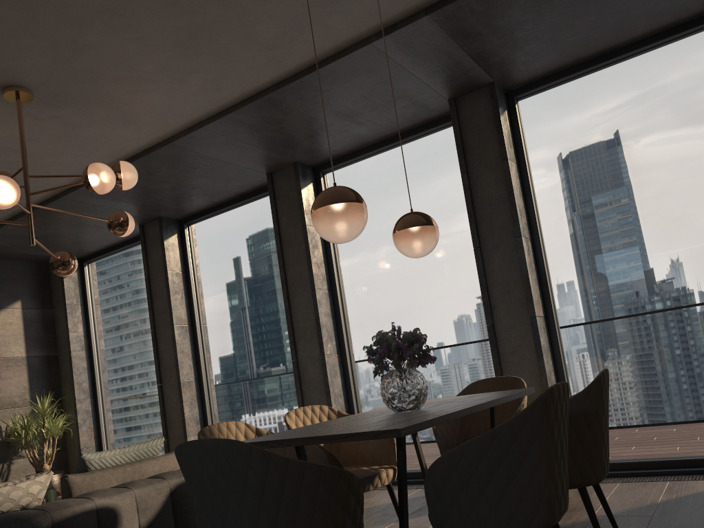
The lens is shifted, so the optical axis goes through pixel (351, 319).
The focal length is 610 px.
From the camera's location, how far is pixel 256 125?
473 centimetres

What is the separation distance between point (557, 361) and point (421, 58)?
239 centimetres

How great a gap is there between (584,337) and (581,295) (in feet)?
1.02

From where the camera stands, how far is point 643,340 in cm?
428

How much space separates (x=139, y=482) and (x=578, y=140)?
3.80m

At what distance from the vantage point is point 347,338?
5.65 metres

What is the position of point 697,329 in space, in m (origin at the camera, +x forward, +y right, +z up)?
(4.10, 2.34, -0.07)

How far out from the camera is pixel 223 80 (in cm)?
408

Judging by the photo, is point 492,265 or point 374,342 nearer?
point 374,342

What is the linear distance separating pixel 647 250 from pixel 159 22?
3476mm

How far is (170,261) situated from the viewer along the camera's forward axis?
6621 millimetres

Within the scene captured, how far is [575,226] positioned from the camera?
4.54m

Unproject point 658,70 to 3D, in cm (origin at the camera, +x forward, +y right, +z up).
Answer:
(424, 214, 174)

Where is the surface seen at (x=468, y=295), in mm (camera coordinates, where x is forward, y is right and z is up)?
(4999, 959, 195)

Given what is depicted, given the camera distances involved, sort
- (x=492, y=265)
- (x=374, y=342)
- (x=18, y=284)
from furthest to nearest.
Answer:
(x=18, y=284) → (x=492, y=265) → (x=374, y=342)

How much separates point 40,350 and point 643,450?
680 cm

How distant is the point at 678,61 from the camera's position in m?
4.17

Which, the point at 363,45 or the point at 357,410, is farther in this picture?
the point at 357,410

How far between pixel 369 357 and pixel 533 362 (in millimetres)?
2125

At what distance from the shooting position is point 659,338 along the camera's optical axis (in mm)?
4228

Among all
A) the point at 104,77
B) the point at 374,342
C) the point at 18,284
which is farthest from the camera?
the point at 18,284

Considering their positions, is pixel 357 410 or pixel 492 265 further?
pixel 357 410

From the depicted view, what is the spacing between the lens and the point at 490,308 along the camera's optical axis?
460 centimetres
